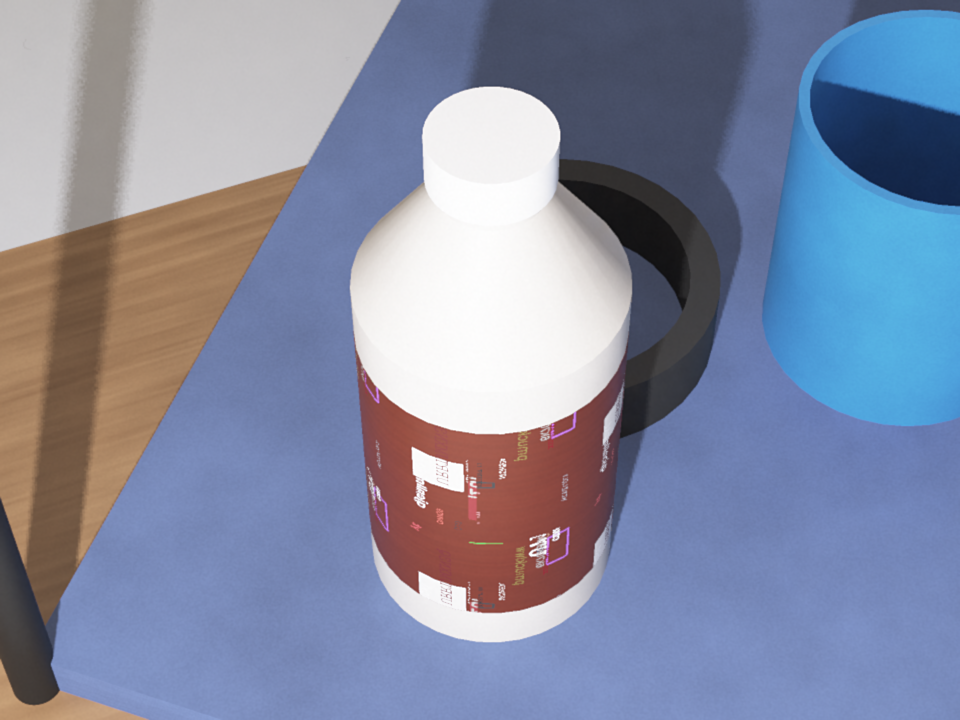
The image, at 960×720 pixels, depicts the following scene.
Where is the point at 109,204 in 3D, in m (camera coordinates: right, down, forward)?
(-0.124, -0.052, 0.651)

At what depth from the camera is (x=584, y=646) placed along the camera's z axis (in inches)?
20.80

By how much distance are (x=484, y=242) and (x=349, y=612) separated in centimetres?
14.6

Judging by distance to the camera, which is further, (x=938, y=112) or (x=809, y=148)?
(x=938, y=112)

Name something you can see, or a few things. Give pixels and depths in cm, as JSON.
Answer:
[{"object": "bottle", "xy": [491, 377], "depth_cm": 44.1}]

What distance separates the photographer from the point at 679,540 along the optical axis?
1.803 feet

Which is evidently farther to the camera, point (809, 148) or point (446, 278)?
point (809, 148)

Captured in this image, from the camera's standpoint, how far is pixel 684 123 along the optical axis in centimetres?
65.3

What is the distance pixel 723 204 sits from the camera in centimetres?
63.0

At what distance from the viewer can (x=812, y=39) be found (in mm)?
679

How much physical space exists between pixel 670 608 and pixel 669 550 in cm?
1.9

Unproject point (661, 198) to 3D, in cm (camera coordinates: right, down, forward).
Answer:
(5.6, -5.0, 59.9)

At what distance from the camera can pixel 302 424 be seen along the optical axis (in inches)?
22.65

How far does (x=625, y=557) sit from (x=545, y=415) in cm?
10.5

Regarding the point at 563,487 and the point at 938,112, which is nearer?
the point at 563,487

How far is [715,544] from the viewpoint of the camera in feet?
1.800

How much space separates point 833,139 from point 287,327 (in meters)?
0.174

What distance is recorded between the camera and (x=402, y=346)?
44.6 centimetres
